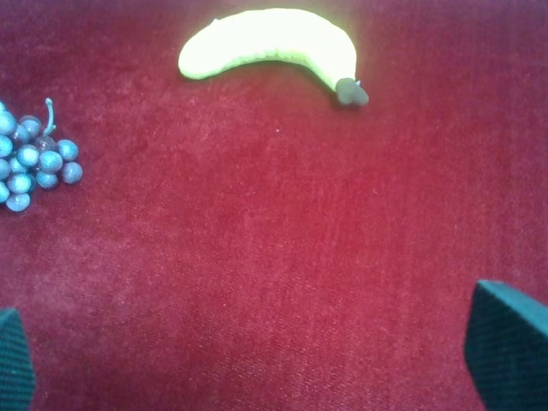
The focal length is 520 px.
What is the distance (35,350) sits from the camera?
1.237 ft

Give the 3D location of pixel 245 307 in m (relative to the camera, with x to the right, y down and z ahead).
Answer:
(-0.025, 0.067, 0.385)

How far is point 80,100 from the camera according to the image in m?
0.512

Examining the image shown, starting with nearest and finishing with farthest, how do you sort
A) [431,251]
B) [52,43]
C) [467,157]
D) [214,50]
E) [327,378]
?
[327,378], [431,251], [467,157], [214,50], [52,43]

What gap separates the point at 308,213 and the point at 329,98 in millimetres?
131

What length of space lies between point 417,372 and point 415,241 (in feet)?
0.331

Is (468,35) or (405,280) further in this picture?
(468,35)

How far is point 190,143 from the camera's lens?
1.555 feet

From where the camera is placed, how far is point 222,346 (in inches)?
14.60

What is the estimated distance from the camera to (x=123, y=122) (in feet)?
1.619

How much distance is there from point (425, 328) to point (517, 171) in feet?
0.533

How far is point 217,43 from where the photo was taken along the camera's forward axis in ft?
1.654

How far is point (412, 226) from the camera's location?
0.413m

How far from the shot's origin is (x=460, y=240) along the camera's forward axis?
404 millimetres

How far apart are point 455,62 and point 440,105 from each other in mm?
60

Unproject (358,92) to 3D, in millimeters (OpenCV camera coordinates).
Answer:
(71, -110, 471)

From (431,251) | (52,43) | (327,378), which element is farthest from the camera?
(52,43)

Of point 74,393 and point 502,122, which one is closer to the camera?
point 74,393

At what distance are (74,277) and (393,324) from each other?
24.2 cm

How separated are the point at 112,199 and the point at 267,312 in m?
0.169

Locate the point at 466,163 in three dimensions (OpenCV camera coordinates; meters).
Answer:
(0.157, -0.045, 0.443)

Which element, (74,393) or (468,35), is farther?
(468,35)

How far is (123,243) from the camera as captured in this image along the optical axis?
1.382 ft
